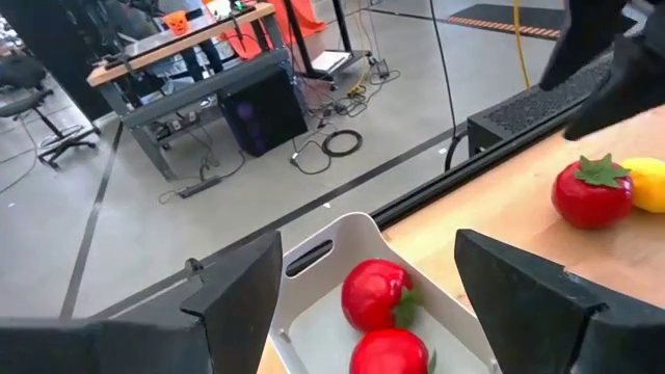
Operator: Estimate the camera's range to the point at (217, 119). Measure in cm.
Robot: 299 centimeters
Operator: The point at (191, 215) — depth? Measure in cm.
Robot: 207 centimeters
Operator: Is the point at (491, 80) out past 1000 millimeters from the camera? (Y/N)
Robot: Y
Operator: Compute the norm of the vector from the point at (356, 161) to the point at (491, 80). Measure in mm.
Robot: 1185 millimeters
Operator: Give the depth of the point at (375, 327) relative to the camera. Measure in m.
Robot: 0.29 meters
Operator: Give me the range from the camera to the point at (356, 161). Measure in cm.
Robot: 202 centimeters
